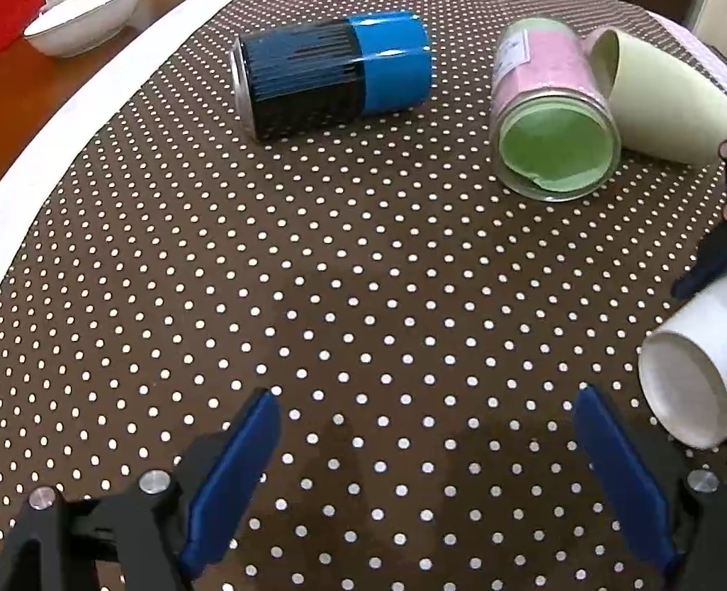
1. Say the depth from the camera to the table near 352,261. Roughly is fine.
Estimated at 196 mm.
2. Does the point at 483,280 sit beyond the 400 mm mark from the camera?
no
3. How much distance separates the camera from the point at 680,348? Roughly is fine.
About 128 mm from the camera.
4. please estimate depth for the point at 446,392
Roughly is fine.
Approximately 159 mm.
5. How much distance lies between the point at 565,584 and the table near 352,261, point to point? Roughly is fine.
Straight line: 159 mm.
